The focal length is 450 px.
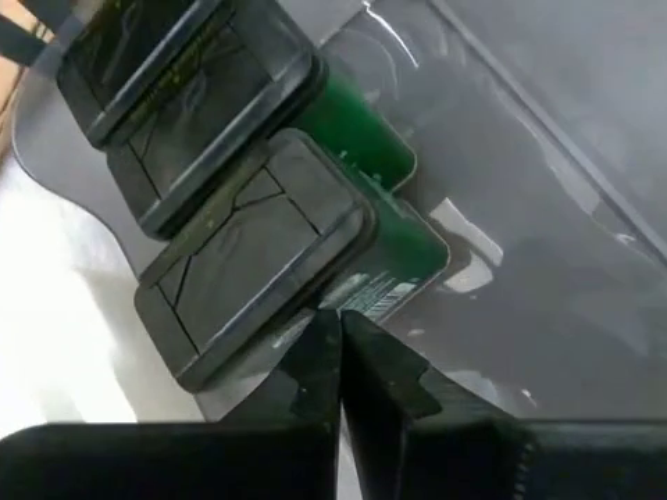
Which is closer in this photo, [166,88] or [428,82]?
[166,88]

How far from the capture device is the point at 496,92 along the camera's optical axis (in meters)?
0.159

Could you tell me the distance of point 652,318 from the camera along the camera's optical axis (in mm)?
140

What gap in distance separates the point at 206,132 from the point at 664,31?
141mm

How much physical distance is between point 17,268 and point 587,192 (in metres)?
0.193

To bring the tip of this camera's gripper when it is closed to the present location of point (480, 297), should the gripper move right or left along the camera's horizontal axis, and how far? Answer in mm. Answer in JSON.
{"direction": "right", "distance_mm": 47}

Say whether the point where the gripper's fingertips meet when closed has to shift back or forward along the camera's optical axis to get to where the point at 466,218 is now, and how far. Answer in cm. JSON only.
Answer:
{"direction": "forward", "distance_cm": 5.1}

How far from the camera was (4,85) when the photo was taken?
0.814ft

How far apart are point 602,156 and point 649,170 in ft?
0.043

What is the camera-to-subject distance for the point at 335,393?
0.218 feet

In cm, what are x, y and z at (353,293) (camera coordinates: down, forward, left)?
(1.1, 11.2, -0.5)

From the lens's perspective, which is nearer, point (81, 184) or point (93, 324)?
point (81, 184)

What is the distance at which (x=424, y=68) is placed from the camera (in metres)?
0.169

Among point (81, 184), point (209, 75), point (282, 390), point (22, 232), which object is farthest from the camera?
point (22, 232)

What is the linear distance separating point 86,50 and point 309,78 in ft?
0.220

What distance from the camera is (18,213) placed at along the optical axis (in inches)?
9.96

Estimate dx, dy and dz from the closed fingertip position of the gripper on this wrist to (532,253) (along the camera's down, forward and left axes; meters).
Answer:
(-0.018, 0.043, -0.062)

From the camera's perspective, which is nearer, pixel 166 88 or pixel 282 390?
pixel 282 390

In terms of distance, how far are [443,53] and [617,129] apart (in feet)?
0.205

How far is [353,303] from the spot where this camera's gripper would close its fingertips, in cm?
1.0

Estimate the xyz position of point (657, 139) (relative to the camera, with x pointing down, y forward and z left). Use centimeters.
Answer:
(-3.3, 14.2, -9.7)

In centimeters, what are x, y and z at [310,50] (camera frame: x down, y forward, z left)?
(-4.1, 9.2, 0.5)

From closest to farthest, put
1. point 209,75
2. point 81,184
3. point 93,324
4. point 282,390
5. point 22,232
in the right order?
point 282,390 < point 209,75 < point 81,184 < point 93,324 < point 22,232

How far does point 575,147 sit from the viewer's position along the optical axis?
0.150 metres

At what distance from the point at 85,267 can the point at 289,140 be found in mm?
184

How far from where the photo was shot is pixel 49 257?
24.1 centimetres

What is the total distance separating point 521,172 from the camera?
0.155 meters
